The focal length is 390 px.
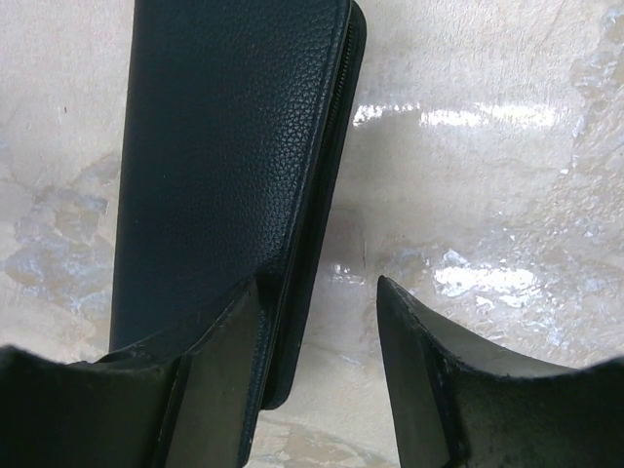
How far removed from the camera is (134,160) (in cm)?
17.0

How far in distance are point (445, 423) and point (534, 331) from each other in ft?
0.496

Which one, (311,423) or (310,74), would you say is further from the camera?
(311,423)

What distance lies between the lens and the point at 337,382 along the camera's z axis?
0.218 metres

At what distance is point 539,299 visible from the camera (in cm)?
18.7

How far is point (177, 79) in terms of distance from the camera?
15.5 cm

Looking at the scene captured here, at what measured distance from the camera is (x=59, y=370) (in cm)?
4.1

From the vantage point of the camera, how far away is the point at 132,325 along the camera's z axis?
182 mm

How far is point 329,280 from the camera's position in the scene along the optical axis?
0.203 metres

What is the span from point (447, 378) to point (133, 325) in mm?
161

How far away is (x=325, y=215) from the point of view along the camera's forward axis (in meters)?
0.192

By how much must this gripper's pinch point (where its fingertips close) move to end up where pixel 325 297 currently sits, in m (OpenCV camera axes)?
(0.004, 0.013, 0.057)

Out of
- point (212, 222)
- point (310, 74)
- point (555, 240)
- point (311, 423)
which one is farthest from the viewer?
point (311, 423)

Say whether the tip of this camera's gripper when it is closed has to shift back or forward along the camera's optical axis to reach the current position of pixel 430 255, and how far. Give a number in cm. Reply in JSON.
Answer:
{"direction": "forward", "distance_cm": 4.1}

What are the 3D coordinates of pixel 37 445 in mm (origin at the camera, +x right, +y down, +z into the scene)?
(-29, 21, 38)

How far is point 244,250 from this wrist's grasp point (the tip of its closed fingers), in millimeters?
32

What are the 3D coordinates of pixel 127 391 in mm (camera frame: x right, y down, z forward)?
(-25, 20, 49)

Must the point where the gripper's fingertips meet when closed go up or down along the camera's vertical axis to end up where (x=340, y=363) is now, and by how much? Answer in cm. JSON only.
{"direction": "down", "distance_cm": 5.1}

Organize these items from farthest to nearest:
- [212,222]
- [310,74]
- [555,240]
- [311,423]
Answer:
[311,423] > [555,240] > [212,222] > [310,74]

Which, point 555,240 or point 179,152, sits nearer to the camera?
point 179,152

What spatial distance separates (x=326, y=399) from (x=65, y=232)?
0.182 m

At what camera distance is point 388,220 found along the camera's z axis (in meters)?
0.190

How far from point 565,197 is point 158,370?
0.183m

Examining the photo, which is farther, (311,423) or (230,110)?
(311,423)

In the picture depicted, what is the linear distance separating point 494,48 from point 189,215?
0.148 metres

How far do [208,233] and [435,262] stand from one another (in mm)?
110

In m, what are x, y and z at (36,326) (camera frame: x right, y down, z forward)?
(-0.184, 0.056, 0.246)
